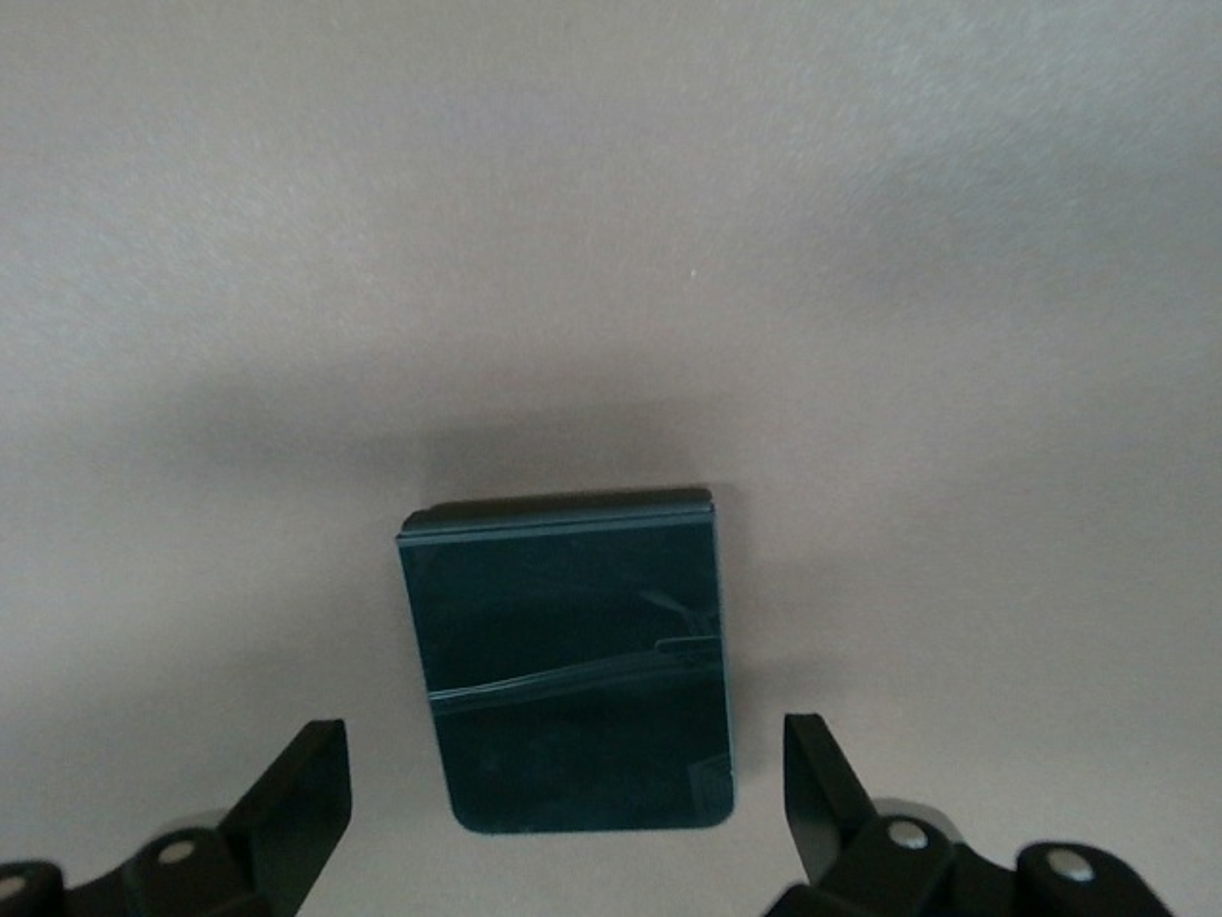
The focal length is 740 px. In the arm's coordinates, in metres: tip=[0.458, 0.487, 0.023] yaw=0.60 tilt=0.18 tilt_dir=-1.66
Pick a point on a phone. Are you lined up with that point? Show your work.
Phone: pixel (568, 660)
Where the gripper would land: (569, 720)
Gap right in the picture ≈ 0.000 m
Gap up in the picture ≈ 0.016 m
Picture right, in the arm's axes = (cos(yaw), sin(yaw)) = (cos(0.60), sin(0.60)) = (0.825, 0.565)
Picture up, in the arm's axes = (-sin(yaw), cos(yaw)) = (-0.565, 0.825)
Move = gap right × picture right + gap up × picture up = 0.000 × (0.825, 0.565) + 0.016 × (-0.565, 0.825) = (-0.009, 0.013) m
Goal = tip + move = (0.458, 0.487) + (-0.009, 0.013) = (0.449, 0.500) m
Length of the move = √((-0.009)² + 0.013²) = 0.016 m
Lined up (within 0.02 m)? 0.016 < 0.02, so yes
